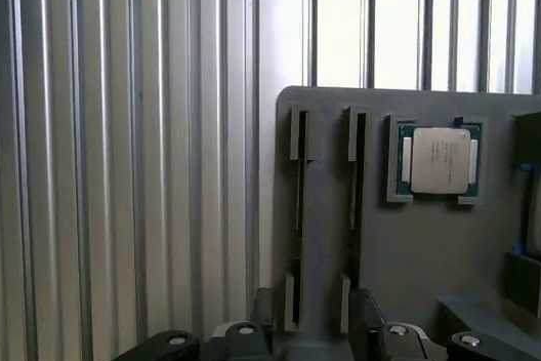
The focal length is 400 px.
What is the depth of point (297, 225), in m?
0.270
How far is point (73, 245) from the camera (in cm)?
28.4
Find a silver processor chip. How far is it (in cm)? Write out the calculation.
Position in the image: (441, 150)
Endpoints: (438, 192), (442, 128)
Apparent size = sqrt((442 - 438)^2 + (192 - 128)^2) = 64 px
Real size: about 4.1 cm
Depth = focal length * real size / apparent size = 400 * 4.1 / 64 = 25.6 cm
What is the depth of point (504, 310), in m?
0.279
